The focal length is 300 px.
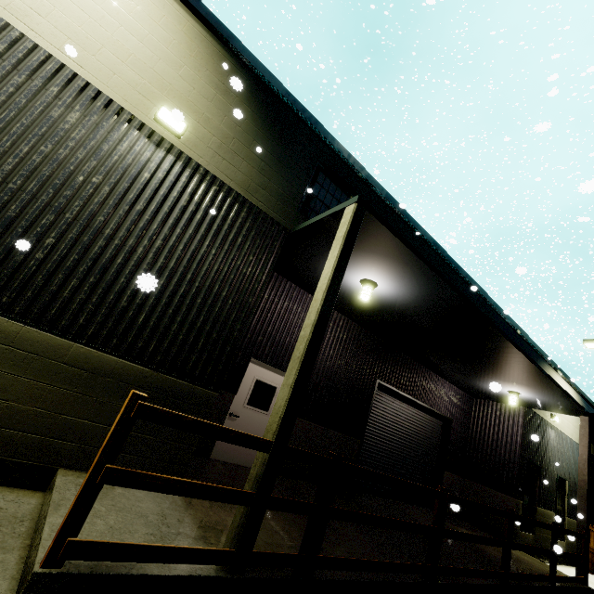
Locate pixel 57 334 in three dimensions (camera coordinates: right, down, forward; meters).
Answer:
(-3.19, 0.50, 3.95)

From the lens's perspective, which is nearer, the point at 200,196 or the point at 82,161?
the point at 82,161

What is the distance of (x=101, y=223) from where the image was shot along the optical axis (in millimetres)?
4387

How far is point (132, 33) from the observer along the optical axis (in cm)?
486

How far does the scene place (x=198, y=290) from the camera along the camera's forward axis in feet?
16.7

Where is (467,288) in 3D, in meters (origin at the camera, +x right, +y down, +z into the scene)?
(5.90, -0.31, 10.28)

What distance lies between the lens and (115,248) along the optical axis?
4461 mm

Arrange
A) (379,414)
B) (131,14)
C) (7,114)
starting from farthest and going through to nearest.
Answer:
(379,414), (131,14), (7,114)

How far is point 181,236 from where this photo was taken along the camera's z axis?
502 centimetres

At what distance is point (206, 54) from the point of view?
557 cm

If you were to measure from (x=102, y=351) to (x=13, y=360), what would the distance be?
0.94 m

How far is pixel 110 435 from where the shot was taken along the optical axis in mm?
2596

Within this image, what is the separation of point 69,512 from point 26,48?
18.8 ft

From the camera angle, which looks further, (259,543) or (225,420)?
(225,420)

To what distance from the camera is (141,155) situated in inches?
188

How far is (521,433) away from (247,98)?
48.5ft

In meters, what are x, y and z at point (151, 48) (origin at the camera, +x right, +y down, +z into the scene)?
(-2.45, -4.19, 5.02)

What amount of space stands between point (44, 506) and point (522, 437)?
14.7 m

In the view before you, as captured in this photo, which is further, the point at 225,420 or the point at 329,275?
the point at 225,420

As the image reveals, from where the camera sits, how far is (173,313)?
4.84 m

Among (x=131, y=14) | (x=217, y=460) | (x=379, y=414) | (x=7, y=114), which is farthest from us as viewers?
(x=379, y=414)

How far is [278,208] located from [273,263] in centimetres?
118

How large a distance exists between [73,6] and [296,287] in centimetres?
674
